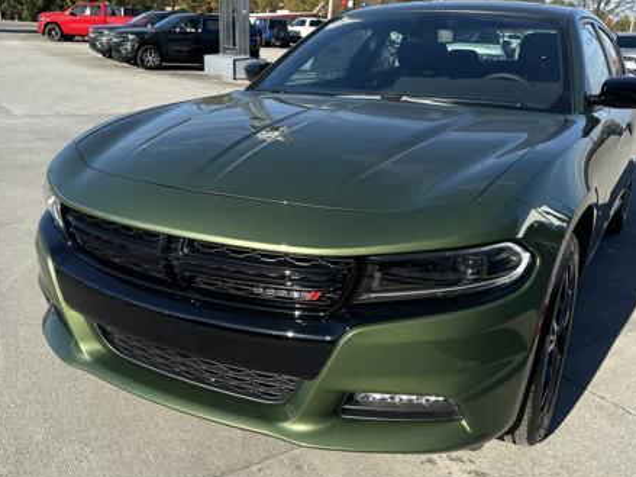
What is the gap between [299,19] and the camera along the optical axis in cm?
3964

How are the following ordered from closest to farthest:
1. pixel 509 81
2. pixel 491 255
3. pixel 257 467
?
pixel 491 255, pixel 257 467, pixel 509 81

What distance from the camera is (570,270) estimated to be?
2.41m

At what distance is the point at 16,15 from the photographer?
52.5 m

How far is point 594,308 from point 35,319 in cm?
303

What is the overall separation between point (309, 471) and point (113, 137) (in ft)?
4.86

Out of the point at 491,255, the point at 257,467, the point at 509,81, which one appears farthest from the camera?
the point at 509,81

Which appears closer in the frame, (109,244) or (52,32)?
(109,244)

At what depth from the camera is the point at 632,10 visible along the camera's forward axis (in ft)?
226

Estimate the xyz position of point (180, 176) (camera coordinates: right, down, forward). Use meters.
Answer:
(-0.44, -0.20, 2.06)

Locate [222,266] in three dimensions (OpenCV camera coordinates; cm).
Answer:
(-27, 8, 181)

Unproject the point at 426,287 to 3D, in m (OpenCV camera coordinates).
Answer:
(0.30, 0.13, 1.75)

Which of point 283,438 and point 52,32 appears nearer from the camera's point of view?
point 283,438

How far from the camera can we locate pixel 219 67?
1684 cm

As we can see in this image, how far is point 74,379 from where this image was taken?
2.75 metres

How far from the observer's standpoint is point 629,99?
2867 mm

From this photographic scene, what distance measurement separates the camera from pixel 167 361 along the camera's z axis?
80.2 inches

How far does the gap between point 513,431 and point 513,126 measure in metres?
1.14

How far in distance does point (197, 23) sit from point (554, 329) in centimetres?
1857

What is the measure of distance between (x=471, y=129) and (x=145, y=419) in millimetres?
1671

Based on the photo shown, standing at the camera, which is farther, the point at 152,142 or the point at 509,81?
the point at 509,81

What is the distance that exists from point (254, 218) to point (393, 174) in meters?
0.47

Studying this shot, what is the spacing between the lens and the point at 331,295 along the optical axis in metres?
1.76
